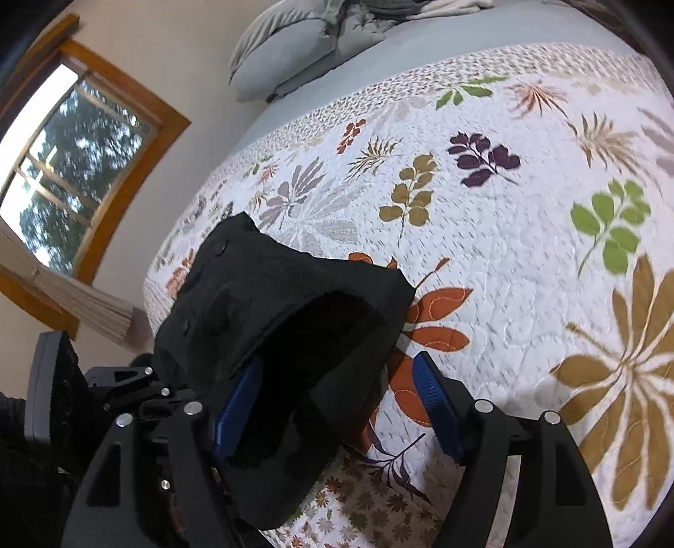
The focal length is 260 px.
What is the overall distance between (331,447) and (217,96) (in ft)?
7.339

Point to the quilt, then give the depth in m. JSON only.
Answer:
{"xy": [506, 211], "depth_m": 0.159}

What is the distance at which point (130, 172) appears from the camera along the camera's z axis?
45.66 inches

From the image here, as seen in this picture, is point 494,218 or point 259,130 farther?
point 259,130

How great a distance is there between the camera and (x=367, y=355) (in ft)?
0.472

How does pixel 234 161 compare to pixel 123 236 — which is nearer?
pixel 234 161

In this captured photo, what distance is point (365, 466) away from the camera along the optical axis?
143 millimetres

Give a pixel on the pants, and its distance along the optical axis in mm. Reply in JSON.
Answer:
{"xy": [274, 304], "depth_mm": 135}

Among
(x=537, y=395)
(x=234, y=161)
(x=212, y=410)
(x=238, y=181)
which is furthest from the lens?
(x=234, y=161)

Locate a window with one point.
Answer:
[72, 160]

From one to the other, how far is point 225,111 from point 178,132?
42.1cm

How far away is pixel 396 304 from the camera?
150 millimetres

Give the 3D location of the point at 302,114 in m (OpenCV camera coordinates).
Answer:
(-0.109, -0.539, 0.681)

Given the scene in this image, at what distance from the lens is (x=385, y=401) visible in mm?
157

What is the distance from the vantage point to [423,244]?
0.648 feet

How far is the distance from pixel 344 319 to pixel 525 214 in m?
0.150

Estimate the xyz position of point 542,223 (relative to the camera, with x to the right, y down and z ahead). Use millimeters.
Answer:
(143, -44, 134)

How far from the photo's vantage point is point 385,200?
0.255m

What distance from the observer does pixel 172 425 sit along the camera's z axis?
61 millimetres

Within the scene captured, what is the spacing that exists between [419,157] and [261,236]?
0.192m
